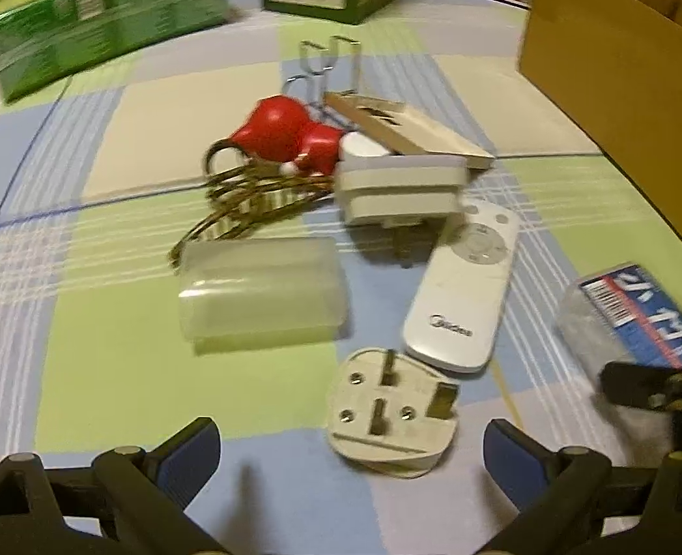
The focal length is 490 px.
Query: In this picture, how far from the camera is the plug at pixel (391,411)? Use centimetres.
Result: 18.1 cm
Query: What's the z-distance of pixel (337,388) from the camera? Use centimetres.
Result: 18.8 cm
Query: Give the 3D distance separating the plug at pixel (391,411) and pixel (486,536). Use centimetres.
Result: 6.3 cm
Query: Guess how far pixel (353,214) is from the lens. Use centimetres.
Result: 22.8 cm
